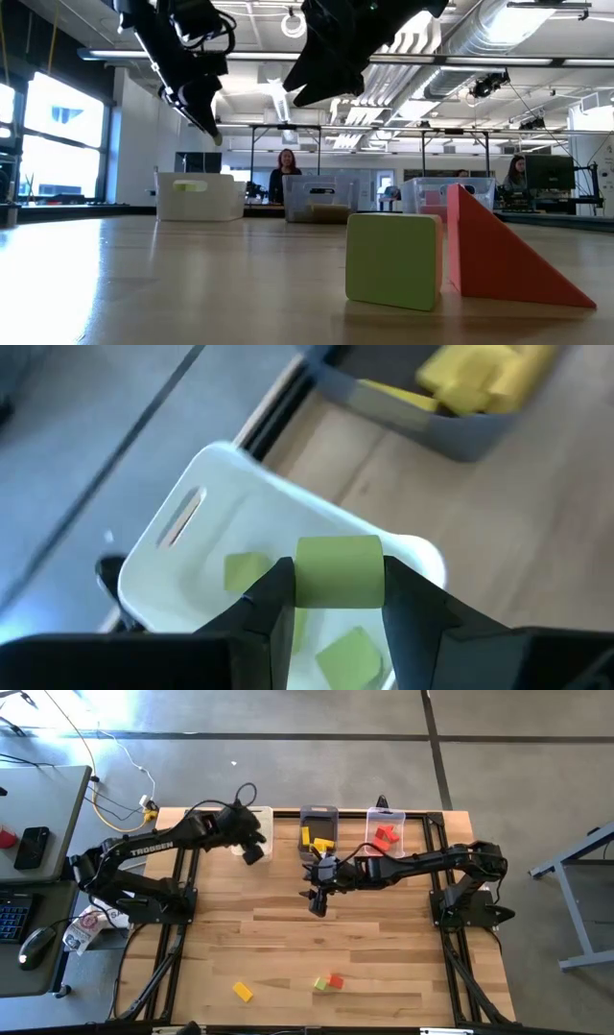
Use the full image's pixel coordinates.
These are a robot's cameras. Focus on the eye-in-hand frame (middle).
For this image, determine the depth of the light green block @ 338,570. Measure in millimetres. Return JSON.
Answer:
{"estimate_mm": 95}
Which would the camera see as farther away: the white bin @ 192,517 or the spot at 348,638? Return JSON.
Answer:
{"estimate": "white bin @ 192,517"}
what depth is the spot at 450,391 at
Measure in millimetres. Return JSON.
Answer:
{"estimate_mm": 256}
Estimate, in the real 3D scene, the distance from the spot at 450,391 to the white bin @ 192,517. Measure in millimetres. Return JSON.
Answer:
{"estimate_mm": 240}
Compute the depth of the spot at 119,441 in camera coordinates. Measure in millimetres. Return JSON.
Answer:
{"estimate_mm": 1459}
